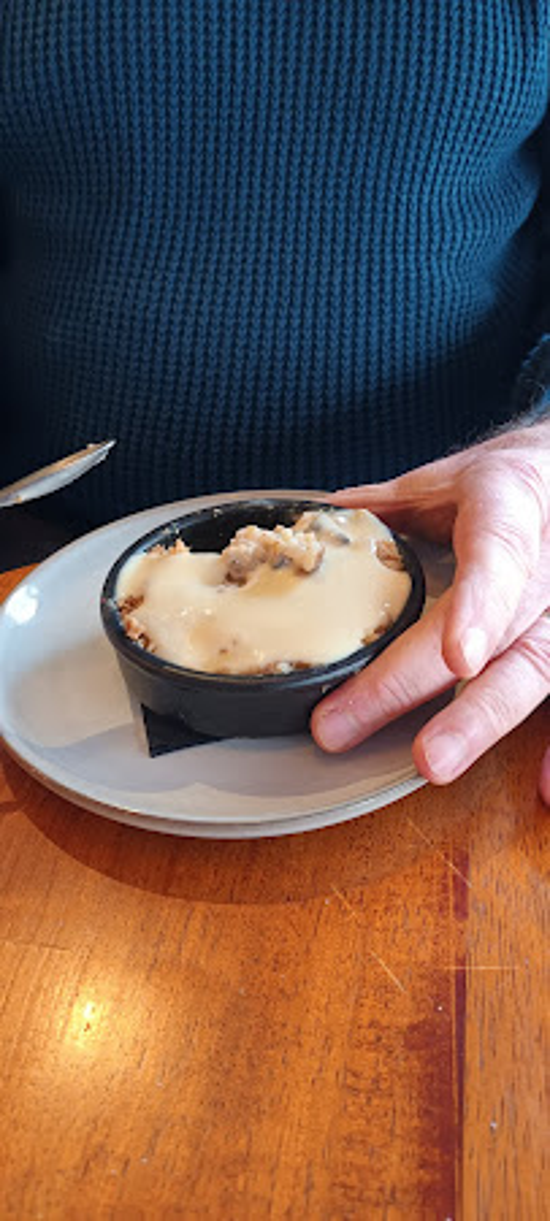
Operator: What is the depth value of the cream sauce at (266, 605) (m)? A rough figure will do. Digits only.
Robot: 0.64
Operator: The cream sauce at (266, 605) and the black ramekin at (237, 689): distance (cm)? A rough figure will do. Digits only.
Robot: 5
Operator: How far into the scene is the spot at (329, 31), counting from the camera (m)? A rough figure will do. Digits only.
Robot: 0.80
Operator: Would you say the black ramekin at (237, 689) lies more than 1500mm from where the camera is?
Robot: No.
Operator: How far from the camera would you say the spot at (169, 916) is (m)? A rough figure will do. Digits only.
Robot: 0.59
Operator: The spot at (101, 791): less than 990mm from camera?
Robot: Yes.
